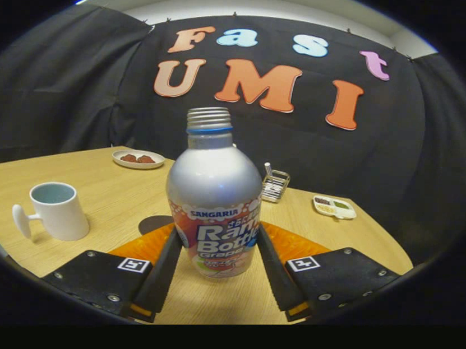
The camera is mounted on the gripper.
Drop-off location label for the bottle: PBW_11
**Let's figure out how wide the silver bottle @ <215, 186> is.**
Just about 0.057 meters.

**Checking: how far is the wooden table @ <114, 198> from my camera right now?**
About 0.381 meters.

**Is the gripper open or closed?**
Open, around the bottle

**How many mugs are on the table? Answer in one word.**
One

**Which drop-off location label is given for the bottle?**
The drop-off location label for the bottle is PBW_11.

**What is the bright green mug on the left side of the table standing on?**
The mug on the left is white, not bright green, and it stands on the wooden table.

